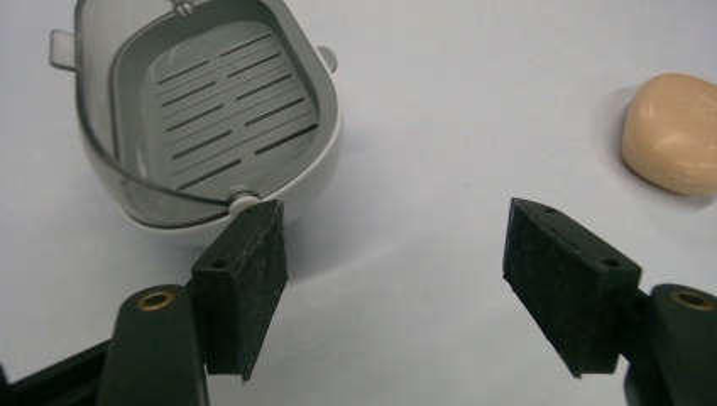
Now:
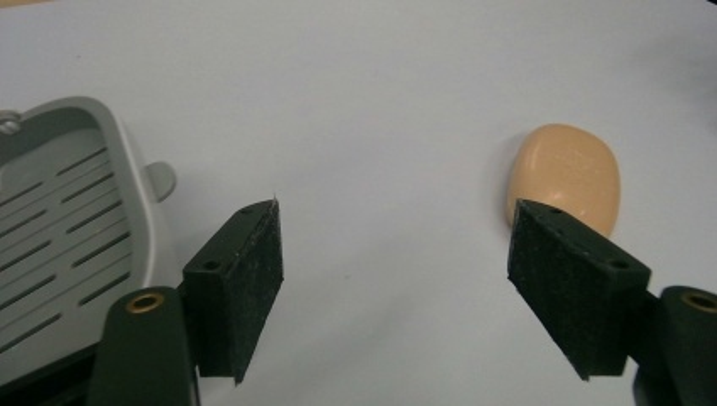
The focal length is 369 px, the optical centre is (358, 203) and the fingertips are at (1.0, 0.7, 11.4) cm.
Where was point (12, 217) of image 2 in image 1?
[184, 86]
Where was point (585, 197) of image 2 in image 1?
[712, 140]
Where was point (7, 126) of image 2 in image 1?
[184, 7]
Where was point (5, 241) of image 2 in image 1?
[181, 104]
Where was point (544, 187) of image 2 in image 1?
[665, 131]
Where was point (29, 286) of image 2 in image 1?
[206, 139]
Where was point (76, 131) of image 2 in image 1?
[238, 21]
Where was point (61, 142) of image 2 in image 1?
[224, 30]
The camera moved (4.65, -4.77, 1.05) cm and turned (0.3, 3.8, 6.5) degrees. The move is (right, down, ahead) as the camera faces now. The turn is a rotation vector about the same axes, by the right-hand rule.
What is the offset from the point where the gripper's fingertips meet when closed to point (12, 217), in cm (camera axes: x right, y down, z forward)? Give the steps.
In image 1: (184, 86)
Lens distortion: small
With the camera's turn undone = (184, 86) rotated by (-0.3, -3.8, -6.5) degrees = (141, 107)
Disparity in x = 141 − 12 = 129 px
Pixels from centre = 141 − 358 = -217 px
Depth = (focal length × move right − pixels from centre × move ahead) ÷ disparity = (369 × 4.65 − (-217) × 1.05) ÷ 129 = (1715.85 − (-227.85)) ÷ 129 = 1943.7 ÷ 129 = 15.1 cm
Right of the camera = (x − centre x) × depth ÷ focal length = (12 − 358) × 15.1 ÷ 369 = -14.2 cm
Down from the camera = (y − centre y) × depth ÷ focal length = (217 − 203) × 15.1 ÷ 369 = 0.6 cm
From the fingertips = (right, down, depth) − fingertips = (-14.2, 0.6, 15.1) − (1.0, 0.7, 11.4) = (-15.2, -0.1, 3.7) cm
Between the fingers? no
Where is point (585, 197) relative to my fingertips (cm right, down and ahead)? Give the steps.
In image 1: (712, 140)
Lens distortion: small
With the camera's turn undone = (712, 140) rotated by (-0.3, -3.8, -6.5) degrees = (659, 110)
Disparity in y = 110 − 197 = -87 px
Pixels from centre = 110 − 203 = -93 px
Depth = (focal length × move down − pixels from centre × move ahead) ÷ disparity = (369 × (-4.77) − (-93) × 1.05) ÷ (-87) = (-1760.13 − (-97.65)) ÷ (-87) = -1662.48 ÷ (-87) = 19.1 cm
Right of the camera ≈ 11.9 cm
Down from the camera ≈ -0.3 cm
From the fingertips = (right, down, depth) − fingertips = (11.9, -0.3, 19.1) − (1.0, 0.7, 11.4) = (10.9, -1.0, 7.7) cm
Between the fingers? no
